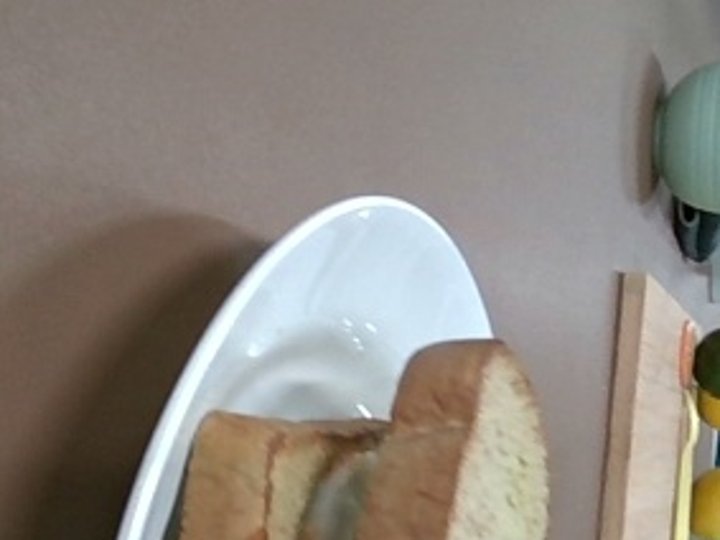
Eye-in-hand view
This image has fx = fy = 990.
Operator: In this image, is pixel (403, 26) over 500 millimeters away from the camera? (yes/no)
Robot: no
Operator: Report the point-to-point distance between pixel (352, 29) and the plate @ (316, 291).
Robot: 101 millimeters
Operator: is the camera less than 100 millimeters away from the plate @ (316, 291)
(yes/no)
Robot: no
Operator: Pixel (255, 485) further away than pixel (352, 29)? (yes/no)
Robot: no
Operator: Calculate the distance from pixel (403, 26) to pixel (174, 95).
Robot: 134 millimeters
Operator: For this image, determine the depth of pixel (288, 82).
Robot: 263 millimeters
